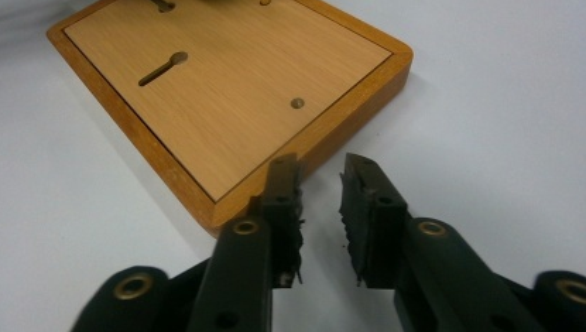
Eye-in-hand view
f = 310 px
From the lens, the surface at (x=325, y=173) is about 0.14 metres away.
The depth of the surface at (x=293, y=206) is 0.07 metres.
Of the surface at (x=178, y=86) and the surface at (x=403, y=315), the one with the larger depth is the surface at (x=178, y=86).
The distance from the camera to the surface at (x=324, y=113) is 0.12 metres.
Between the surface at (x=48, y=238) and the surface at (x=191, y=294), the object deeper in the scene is the surface at (x=48, y=238).
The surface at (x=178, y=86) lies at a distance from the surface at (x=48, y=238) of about 0.09 metres.
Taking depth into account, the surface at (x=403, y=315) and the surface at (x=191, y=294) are 0.05 metres apart.
